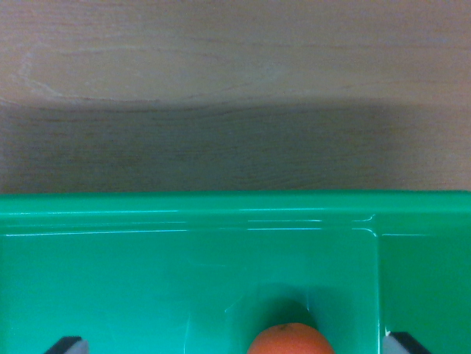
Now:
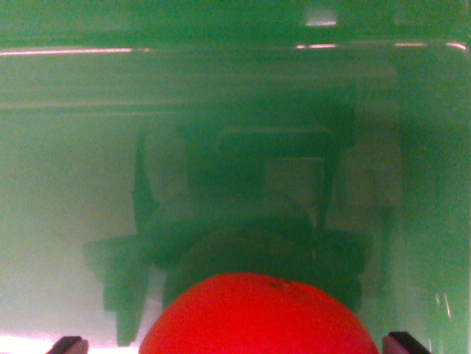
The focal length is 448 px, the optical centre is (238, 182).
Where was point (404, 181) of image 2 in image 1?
[349, 284]
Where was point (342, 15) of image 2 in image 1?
[323, 216]
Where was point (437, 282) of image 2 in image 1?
[364, 328]
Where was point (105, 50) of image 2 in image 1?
[226, 228]
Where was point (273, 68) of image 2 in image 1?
[294, 236]
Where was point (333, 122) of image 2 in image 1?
[319, 258]
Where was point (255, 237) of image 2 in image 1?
[286, 307]
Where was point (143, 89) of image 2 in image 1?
[240, 244]
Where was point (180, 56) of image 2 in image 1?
[256, 231]
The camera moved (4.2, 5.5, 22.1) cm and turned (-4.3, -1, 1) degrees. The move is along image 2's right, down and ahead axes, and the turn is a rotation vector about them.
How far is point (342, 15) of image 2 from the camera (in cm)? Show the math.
Same point in image 1: (323, 216)
Lens distortion: small
With the camera's turn undone = (323, 216) rotated by (4.3, 1, -1) degrees = (331, 181)
Shift in y = 181 - 15 = 166 px
Pixels from centre = 181 - 182 = -1 px
Depth = (focal length · move down - pixels from centre · move ahead) / shift = (448 · 5.5 - (-1) · 22.1) / 166 = (2464 - (-22.1)) / 166 = 2486.1 / 166 = 15.0 cm
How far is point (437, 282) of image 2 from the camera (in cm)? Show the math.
Same point in image 1: (364, 328)
Lens distortion: small
With the camera's turn undone = (364, 328) rotated by (4.3, 1, -1) degrees = (372, 290)
Shift in x = 372 - 437 = -65 px
Pixels from centre = 372 - 238 = 134 px
Depth = (focal length · move right - pixels from centre · move ahead) / shift = (448 · 4.2 - 134 · 22.1) / (-65) = (1881.6 - 2961.4) / (-65) = -1079.8 / (-65) = 16.6 cm
